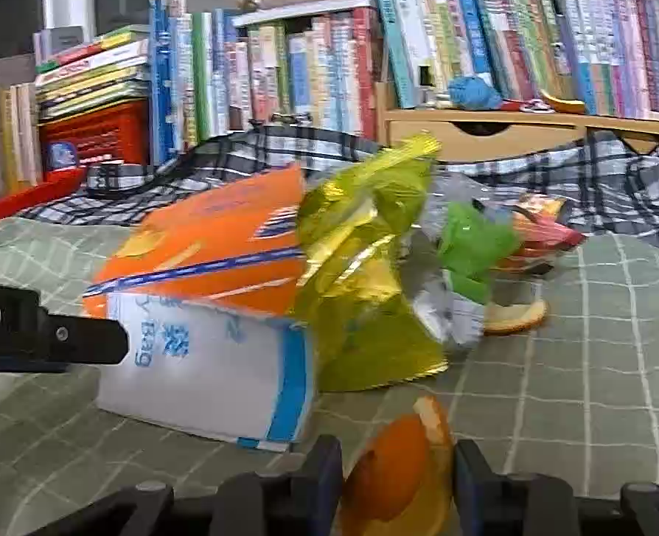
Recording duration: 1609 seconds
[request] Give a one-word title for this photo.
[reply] Cleanup
[request] Checking: how far is the green wrapper at x=468, y=250 from my camera right now, in centimeters? A rough figure will do. Use a full sentence.
[reply] The range from the camera to the green wrapper at x=468, y=250 is 26 centimetres.
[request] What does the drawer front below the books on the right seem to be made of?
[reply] Light-coloured wood
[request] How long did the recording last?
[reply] 1609 seconds
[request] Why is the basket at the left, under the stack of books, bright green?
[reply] The basket under the stack of books is red, not green.
